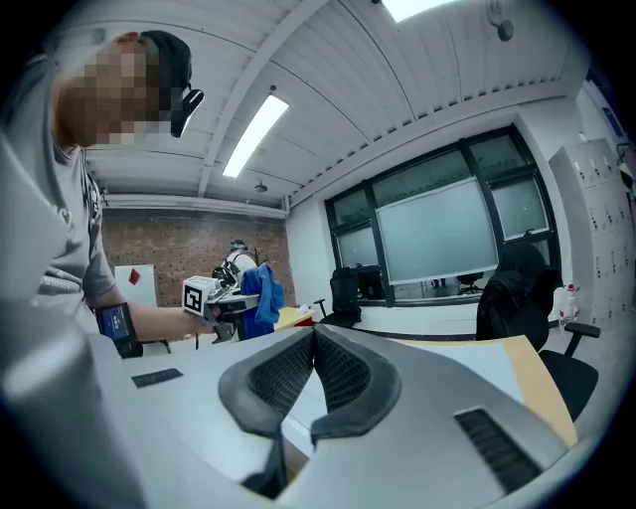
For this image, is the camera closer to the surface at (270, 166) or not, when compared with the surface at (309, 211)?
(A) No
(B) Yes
(B) Yes

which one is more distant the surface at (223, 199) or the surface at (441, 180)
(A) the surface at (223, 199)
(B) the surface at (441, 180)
(A) the surface at (223, 199)

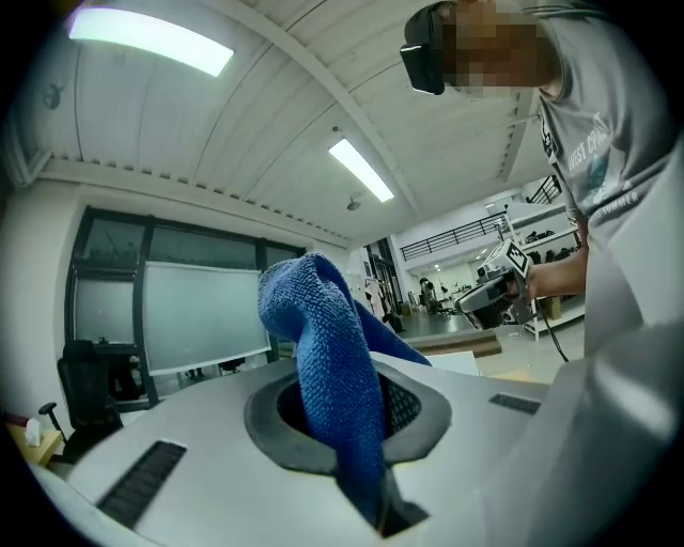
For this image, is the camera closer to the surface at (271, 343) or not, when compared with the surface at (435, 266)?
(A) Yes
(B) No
(A) Yes

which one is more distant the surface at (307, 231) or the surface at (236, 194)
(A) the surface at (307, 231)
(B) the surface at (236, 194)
(A) the surface at (307, 231)

